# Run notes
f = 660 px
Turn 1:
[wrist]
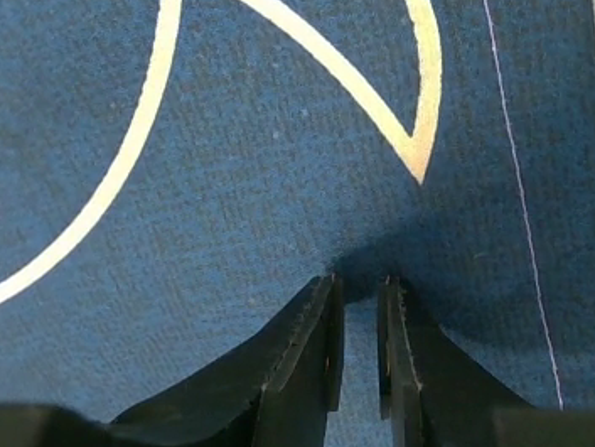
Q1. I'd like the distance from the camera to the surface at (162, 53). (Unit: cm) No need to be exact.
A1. 14 cm.

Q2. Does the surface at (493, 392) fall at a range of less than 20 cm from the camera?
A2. Yes.

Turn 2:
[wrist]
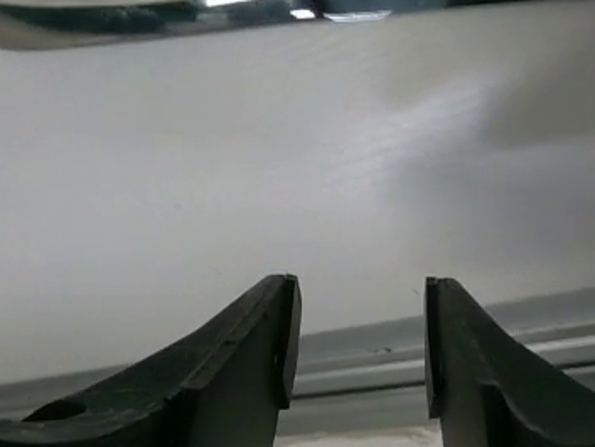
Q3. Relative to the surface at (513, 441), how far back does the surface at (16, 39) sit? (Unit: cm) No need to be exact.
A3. 14 cm.

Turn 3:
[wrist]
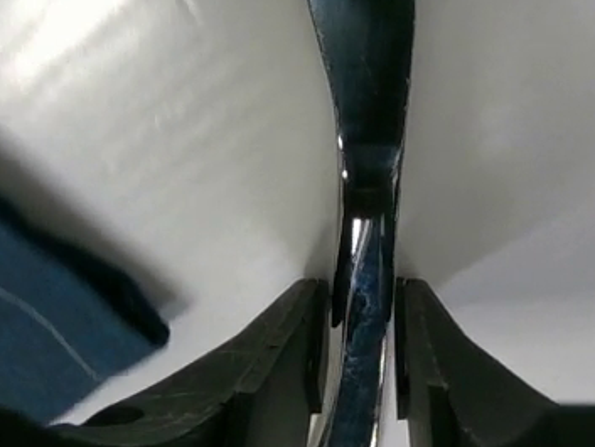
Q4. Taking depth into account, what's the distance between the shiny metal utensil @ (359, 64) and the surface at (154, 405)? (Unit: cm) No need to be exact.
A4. 6 cm.

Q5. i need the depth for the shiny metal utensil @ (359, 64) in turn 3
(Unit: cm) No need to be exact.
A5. 11 cm.

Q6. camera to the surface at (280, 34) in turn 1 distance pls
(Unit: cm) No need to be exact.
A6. 13 cm.

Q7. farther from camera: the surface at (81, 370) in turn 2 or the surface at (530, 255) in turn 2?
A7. The surface at (81, 370) in turn 2.

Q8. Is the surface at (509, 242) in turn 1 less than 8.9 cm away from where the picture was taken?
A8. No.

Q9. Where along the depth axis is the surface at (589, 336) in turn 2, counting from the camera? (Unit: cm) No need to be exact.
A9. 19 cm.

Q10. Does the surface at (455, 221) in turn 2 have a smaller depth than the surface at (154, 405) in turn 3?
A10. No.

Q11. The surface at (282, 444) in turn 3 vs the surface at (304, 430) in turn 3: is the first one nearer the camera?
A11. Yes.

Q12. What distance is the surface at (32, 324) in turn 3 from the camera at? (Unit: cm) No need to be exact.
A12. 16 cm.

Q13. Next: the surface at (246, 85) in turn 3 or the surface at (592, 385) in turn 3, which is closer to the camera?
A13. The surface at (246, 85) in turn 3.

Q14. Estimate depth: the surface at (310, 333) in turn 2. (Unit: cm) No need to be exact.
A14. 23 cm.

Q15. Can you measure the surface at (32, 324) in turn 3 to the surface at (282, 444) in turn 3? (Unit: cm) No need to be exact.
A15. 8 cm.

